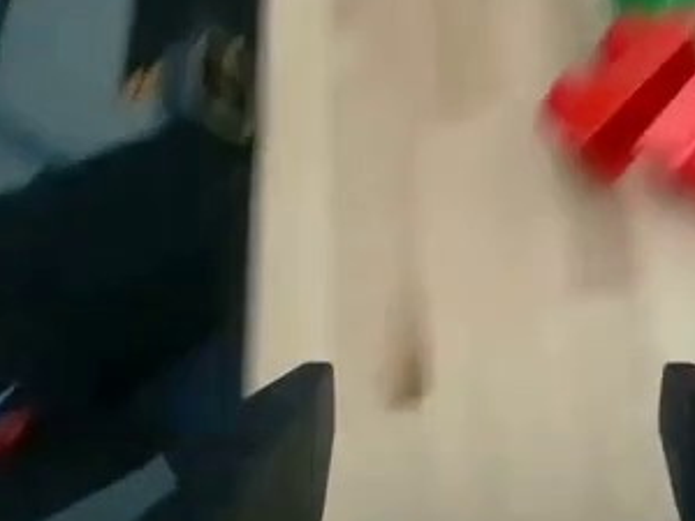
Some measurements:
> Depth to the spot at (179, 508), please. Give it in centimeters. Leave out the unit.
7
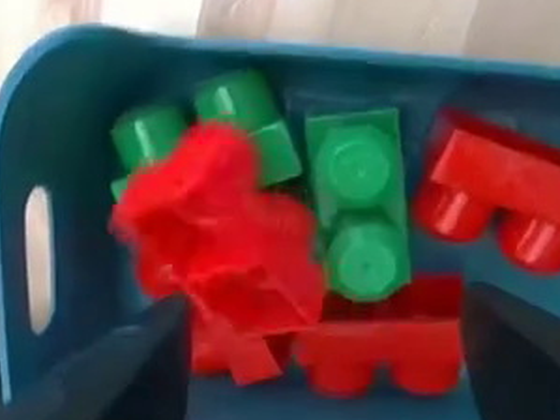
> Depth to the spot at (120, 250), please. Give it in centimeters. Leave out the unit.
23
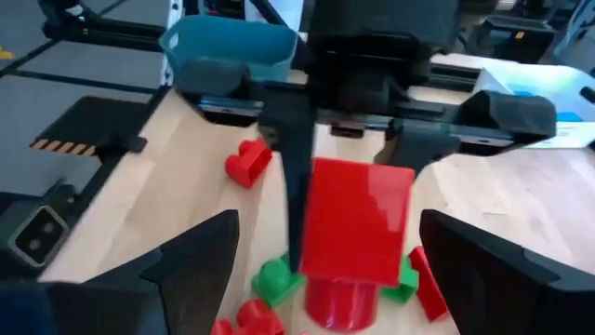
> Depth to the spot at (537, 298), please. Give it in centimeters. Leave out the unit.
6
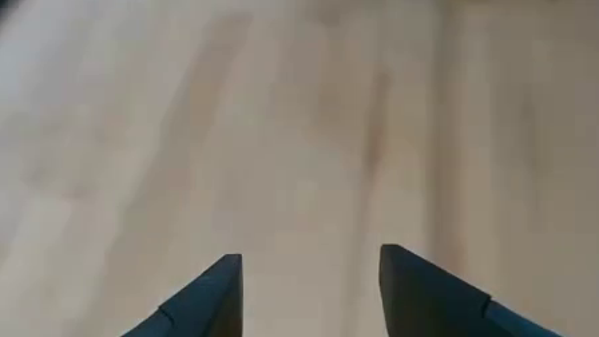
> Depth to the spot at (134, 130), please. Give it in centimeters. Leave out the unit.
39
